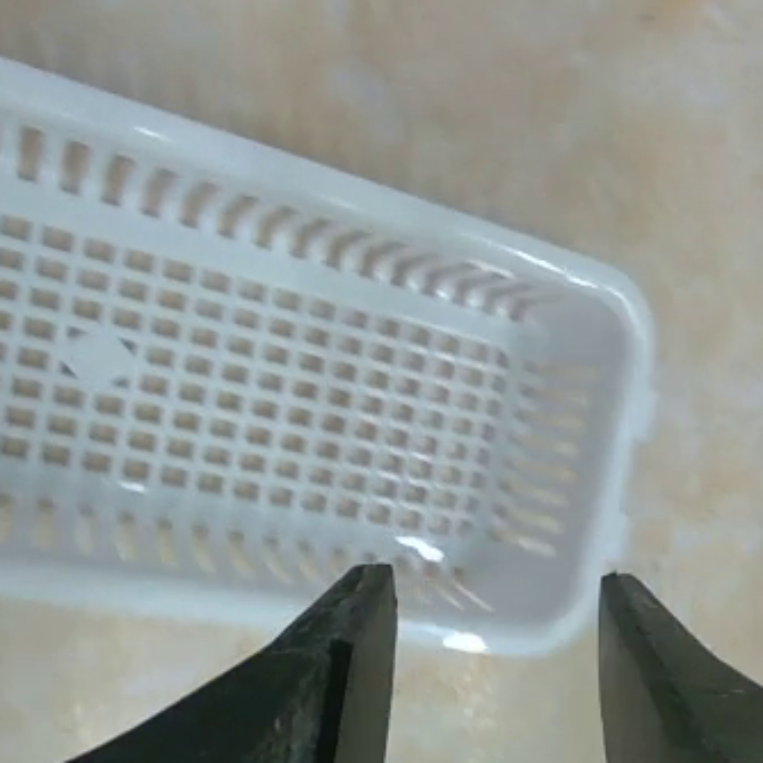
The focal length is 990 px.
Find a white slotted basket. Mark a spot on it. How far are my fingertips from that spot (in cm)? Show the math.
Where the fingertips would meet: at (489, 599), depth ≈ 14.9 cm
White slotted basket: at (179, 378), depth ≈ 25.2 cm
Forward = object depth − fingertip depth = 25.2 − 14.9 = 10.3 cm
Right of the fingertips ≈ -7.9 cm
Down from the fingertips ≈ -4.3 cm
Total distance = √(forward² + right² + down²) = √(10.3² + (-7.9)² + (-4.3)²) = 13.7 cm
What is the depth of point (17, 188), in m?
0.232
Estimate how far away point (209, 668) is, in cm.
27.0
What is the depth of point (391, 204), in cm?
23.3
